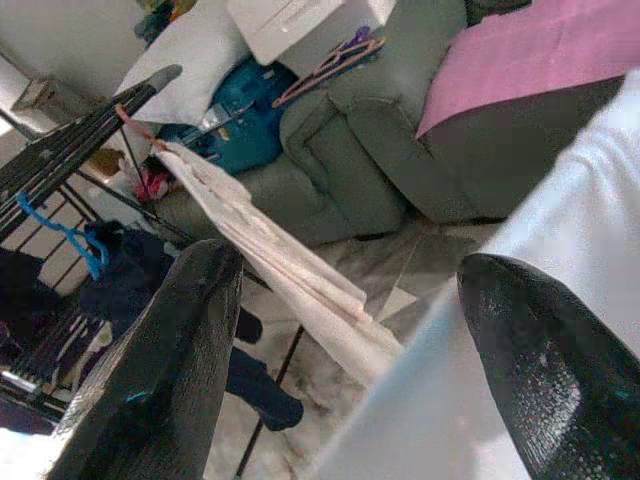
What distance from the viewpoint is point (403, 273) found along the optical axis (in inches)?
46.21

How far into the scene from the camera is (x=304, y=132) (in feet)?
3.57

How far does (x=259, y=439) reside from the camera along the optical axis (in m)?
1.08

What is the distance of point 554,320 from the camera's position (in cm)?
6.7

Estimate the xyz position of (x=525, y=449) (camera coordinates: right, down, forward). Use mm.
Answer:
(37, 39, 73)

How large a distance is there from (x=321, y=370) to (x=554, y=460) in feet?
3.62

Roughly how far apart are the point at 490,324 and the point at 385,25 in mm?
1130

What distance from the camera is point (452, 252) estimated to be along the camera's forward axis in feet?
3.66

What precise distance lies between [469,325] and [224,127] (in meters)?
1.22

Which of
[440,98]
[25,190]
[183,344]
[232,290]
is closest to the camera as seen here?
[183,344]

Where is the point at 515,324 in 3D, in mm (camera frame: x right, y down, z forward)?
(37, 16, 77)

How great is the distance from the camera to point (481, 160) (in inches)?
34.97

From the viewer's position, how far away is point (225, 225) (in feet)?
1.99

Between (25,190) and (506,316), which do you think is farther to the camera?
(25,190)

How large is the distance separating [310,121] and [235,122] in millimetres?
257

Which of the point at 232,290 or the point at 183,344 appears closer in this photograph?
the point at 183,344

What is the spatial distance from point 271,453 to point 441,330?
108.0cm

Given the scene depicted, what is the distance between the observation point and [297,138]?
1107mm

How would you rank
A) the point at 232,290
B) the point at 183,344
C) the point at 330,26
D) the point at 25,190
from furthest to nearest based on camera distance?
the point at 330,26, the point at 25,190, the point at 232,290, the point at 183,344

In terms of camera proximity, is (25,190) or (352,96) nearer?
(25,190)

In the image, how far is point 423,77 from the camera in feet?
3.07

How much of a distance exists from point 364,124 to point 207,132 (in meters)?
0.55

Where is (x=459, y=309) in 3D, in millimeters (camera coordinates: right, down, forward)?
(36, 18, 104)
